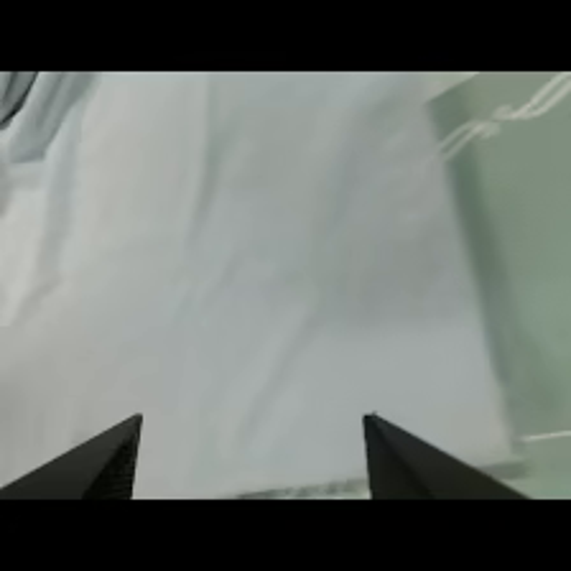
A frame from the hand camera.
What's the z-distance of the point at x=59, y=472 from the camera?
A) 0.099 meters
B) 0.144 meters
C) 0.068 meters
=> B) 0.144 meters
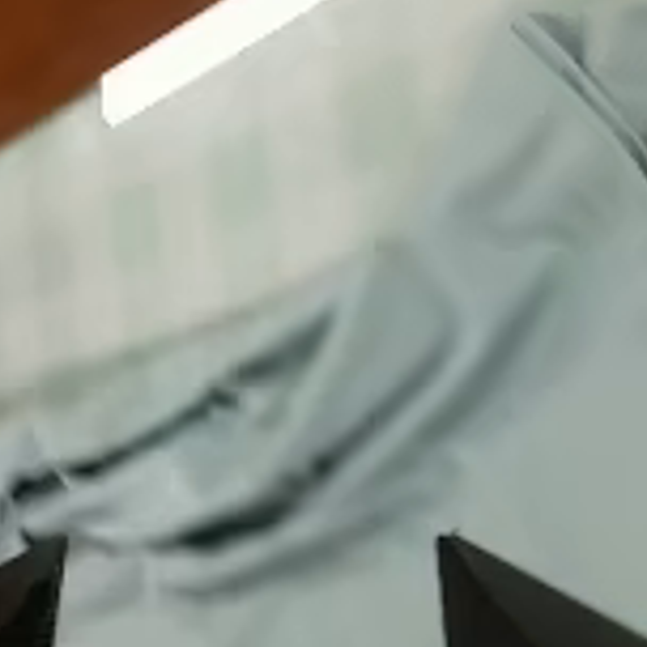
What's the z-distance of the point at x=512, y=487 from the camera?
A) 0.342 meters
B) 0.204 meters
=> A) 0.342 meters
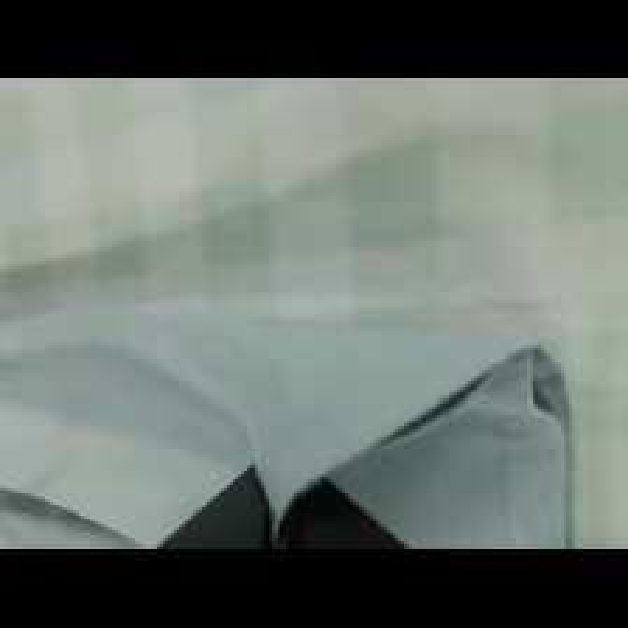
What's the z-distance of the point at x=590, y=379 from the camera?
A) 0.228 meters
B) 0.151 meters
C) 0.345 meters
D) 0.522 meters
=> A) 0.228 meters
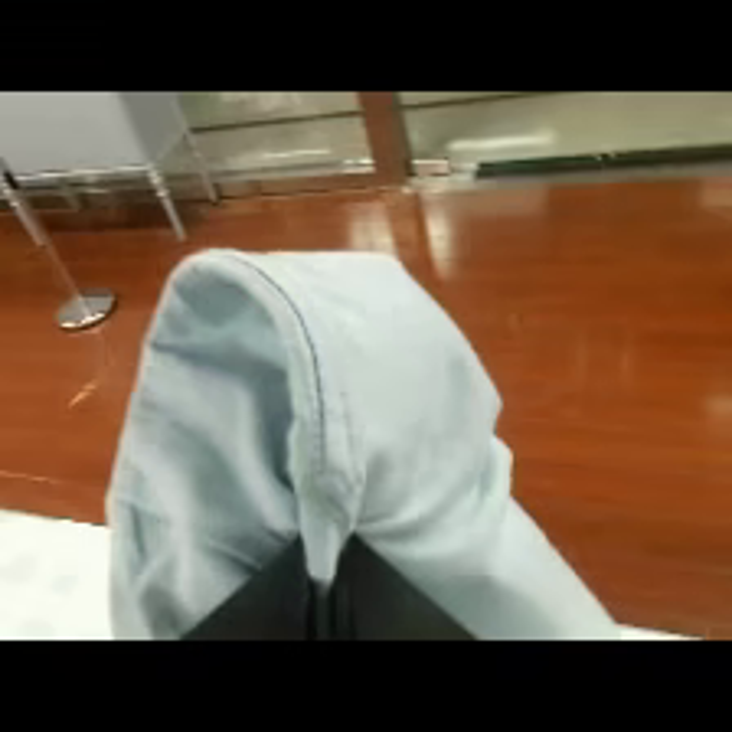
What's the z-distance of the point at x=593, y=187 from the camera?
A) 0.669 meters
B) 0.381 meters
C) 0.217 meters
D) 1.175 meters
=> D) 1.175 meters
